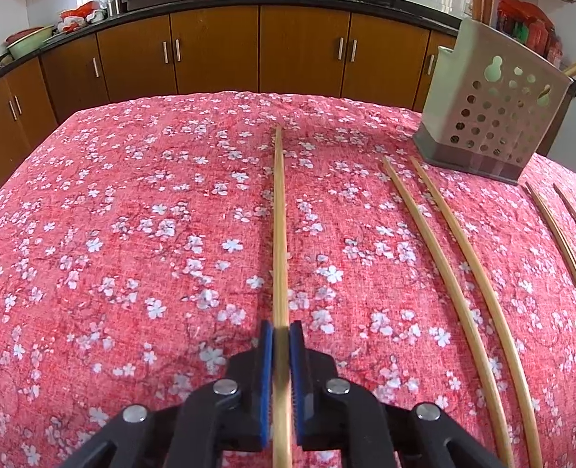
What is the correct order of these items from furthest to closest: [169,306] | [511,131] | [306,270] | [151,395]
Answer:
[511,131] > [306,270] > [169,306] > [151,395]

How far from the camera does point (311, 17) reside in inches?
38.02

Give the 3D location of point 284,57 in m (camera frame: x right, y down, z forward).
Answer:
(-0.012, -0.768, 1.102)

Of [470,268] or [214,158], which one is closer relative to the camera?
[470,268]

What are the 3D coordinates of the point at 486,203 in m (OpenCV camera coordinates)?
(0.173, -0.030, 0.212)

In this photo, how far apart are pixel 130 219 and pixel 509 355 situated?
0.242 metres

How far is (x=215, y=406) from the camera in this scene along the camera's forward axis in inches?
2.43

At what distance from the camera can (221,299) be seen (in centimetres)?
13.6

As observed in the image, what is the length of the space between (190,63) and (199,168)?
3.880 ft

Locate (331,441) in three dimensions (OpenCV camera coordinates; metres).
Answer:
(0.011, 0.051, 0.059)

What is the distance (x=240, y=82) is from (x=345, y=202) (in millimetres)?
1218

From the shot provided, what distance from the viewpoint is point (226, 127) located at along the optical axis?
0.847ft

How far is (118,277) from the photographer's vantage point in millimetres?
139

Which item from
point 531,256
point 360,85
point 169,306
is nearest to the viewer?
point 169,306

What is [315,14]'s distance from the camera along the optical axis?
0.957 meters

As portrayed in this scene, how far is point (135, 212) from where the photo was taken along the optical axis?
17.4 cm

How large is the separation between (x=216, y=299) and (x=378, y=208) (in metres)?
0.121

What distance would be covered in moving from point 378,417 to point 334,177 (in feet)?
0.579

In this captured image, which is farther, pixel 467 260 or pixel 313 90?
pixel 313 90

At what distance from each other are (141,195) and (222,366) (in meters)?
0.134

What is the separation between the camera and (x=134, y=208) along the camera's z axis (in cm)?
17.7

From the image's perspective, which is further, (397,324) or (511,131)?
(511,131)

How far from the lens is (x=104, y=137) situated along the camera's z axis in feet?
0.817
